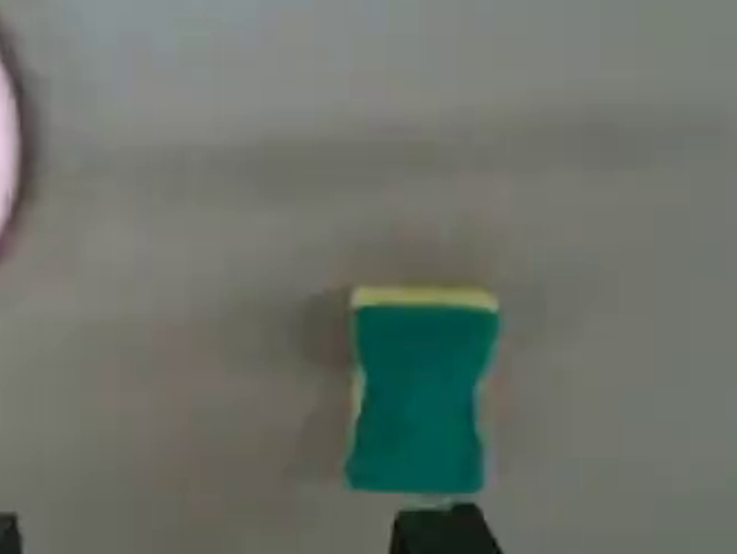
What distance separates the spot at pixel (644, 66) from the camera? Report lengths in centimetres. 41.2 centimetres
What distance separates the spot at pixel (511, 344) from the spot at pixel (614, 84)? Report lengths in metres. 0.135 metres
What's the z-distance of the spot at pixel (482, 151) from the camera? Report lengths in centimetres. 41.8 centimetres
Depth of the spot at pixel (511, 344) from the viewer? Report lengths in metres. 0.448 metres
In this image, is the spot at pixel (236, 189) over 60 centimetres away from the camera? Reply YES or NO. NO
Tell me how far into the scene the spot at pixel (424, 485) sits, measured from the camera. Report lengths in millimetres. 437 millimetres
